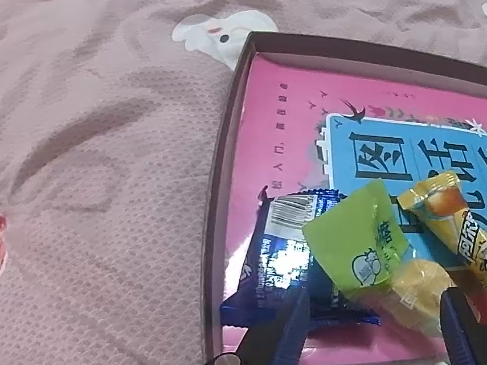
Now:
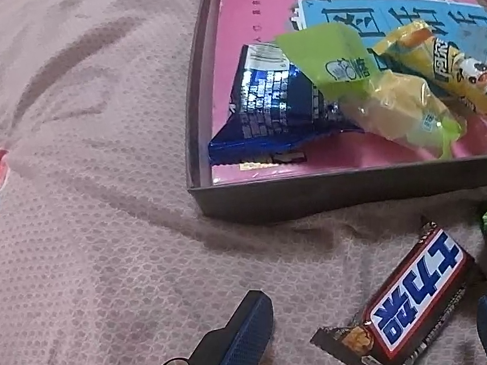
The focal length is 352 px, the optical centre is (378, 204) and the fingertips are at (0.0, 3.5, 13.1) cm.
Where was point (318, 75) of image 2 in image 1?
[343, 280]
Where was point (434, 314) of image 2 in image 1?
out of view
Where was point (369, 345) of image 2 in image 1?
out of view
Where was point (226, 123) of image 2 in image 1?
[240, 285]
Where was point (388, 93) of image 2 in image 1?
[410, 290]
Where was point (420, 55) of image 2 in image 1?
[446, 228]
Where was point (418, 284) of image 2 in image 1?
out of view
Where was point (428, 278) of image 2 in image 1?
out of view
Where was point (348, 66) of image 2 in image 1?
[374, 260]
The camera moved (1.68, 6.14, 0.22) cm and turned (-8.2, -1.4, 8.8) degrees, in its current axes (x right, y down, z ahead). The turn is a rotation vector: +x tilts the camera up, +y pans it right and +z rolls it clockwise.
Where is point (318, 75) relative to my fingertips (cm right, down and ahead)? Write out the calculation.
In image 1: (343, 280)
Lens distortion: small
Corrected for the turn = (343, 280) rotated by (8.2, 1.4, -8.8) degrees = (360, 232)
Parallax in y = 232 - 75 = 157 px
Pixels from centre = 232 - 204 = 28 px
Depth = (focal length × move down - pixels from centre × move ahead) / parallax = (352 × 6.14 - 28 × 0.22) / 157 = (2161.28 - 6.16) / 157 = 2155.12 / 157 = 13.7 cm
Right of the camera ≈ -2.5 cm
Down from the camera ≈ -5.3 cm
Offset = (right, down, depth) - fingertips = (-2.5, -5.3, 13.7) - (0.0, 3.5, 13.1) = (-2.5, -8.8, 0.6) cm
Between the fingers? no
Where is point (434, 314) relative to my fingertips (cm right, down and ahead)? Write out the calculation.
In image 1: out of view, so can't triangulate
Depth by eye ≈ 12.4 cm
Right of the camera ≈ 2.1 cm
Down from the camera ≈ 4.0 cm
Offset = (right, down, depth) - fingertips = (2.1, 4.0, 12.4) - (0.0, 3.5, 13.1) = (2.1, 0.5, -0.7) cm
Between the fingers? maybe
